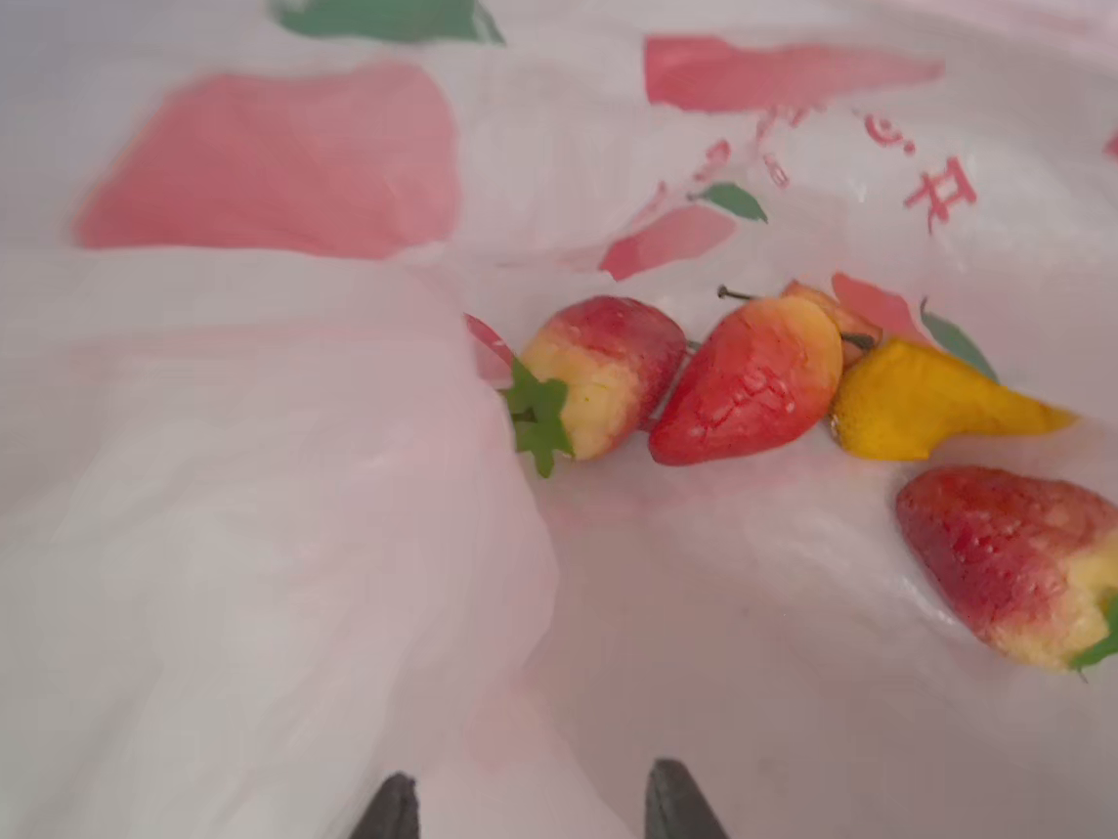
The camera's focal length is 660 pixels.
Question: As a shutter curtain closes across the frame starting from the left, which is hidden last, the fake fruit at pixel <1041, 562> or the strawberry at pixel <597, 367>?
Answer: the fake fruit

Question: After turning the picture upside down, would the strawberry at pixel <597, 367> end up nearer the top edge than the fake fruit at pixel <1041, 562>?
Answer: no

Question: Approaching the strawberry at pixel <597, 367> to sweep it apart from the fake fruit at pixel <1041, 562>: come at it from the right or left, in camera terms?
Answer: right

